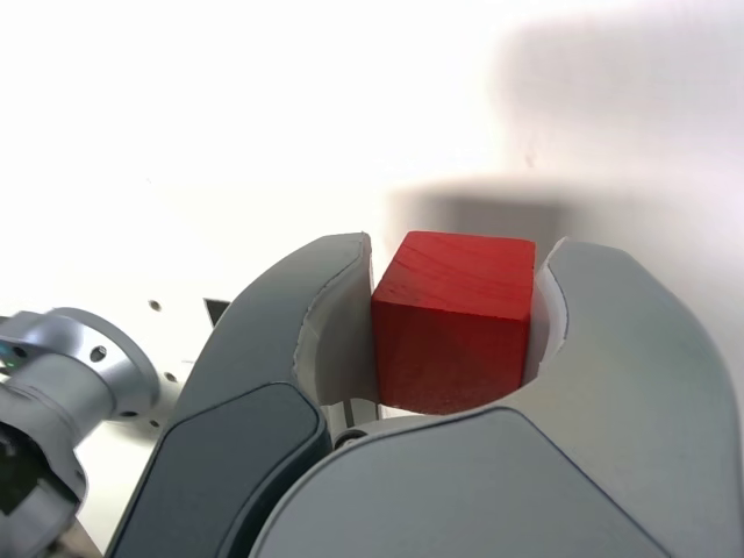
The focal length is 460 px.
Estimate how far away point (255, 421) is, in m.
0.07
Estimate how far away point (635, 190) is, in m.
0.18
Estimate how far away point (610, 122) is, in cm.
17.0
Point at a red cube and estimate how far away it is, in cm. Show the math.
Position in the image: (453, 295)
Edges: (372, 317), (528, 330)
Size in the image = √((528 - 372)² + (330 - 317)²) = 157 px
Actual size ≈ 3.7 cm
Distance = focal length · actual size / size in the image = 460 · 3.7 / 157 = 10.8 cm
